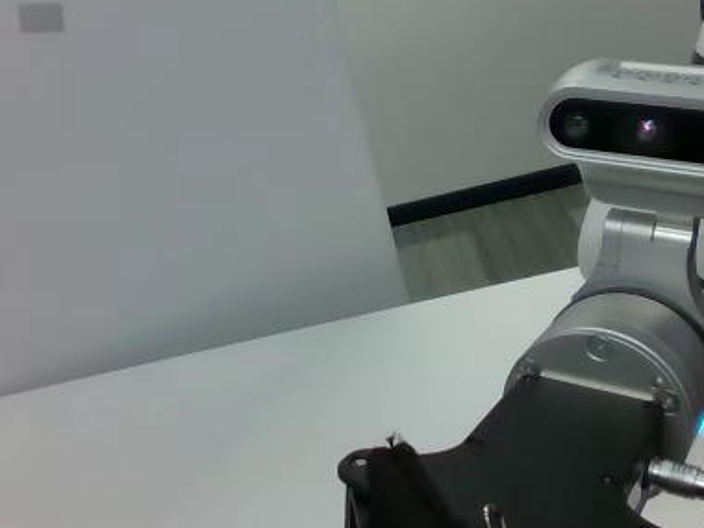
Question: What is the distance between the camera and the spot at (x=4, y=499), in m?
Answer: 0.707 metres

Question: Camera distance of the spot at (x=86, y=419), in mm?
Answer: 778 millimetres

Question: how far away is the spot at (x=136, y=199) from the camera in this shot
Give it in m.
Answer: 0.818 metres

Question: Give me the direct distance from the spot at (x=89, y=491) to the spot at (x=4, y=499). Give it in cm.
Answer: 6.1 centimetres

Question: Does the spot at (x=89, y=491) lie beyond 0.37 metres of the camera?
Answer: yes

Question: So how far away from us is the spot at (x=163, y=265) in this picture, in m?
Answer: 0.839 metres

